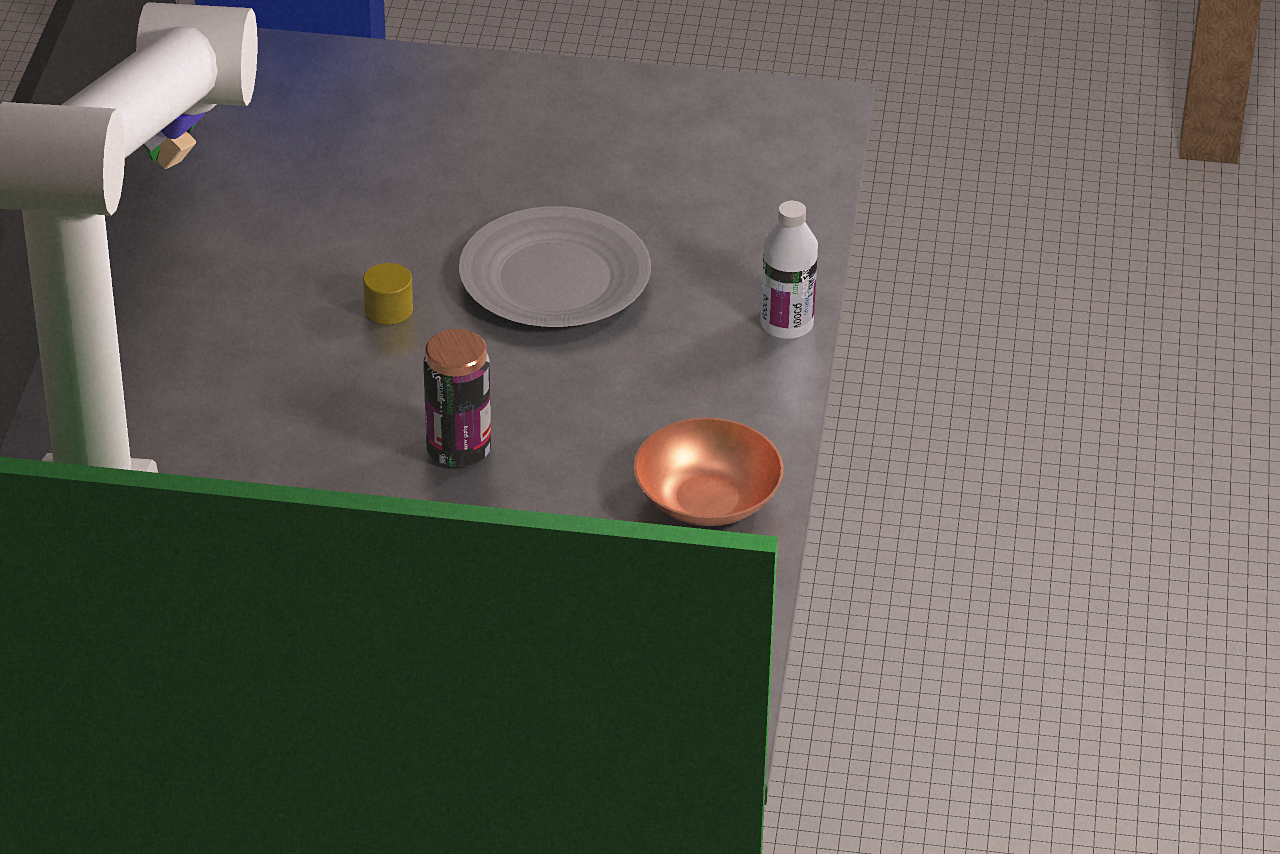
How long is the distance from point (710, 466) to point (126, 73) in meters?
0.831

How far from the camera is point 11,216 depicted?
3.896m

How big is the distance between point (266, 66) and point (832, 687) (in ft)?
3.640

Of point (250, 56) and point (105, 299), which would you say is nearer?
point (105, 299)

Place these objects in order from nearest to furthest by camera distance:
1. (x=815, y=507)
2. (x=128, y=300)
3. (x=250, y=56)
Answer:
(x=250, y=56), (x=128, y=300), (x=815, y=507)

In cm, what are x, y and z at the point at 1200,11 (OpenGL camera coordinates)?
(84.1, 62.3, -550.0)

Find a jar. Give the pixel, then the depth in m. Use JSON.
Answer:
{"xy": [457, 398], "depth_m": 3.859}

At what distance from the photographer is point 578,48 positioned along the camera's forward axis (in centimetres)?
588.9

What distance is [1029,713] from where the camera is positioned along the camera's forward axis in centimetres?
478.5

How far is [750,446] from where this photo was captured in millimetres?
3917

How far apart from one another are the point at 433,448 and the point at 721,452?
1.012 feet

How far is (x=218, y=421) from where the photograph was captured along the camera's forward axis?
13.066 feet

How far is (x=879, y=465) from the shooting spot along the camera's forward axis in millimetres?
5145

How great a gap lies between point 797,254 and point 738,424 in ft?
0.736

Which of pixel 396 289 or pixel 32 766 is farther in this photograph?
pixel 396 289

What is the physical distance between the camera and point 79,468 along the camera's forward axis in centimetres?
320.3

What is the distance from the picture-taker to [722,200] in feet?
14.062

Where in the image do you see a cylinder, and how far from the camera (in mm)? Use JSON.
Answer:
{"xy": [388, 293], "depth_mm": 4078}

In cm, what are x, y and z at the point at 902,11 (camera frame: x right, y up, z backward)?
(42.8, 67.8, -597.7)
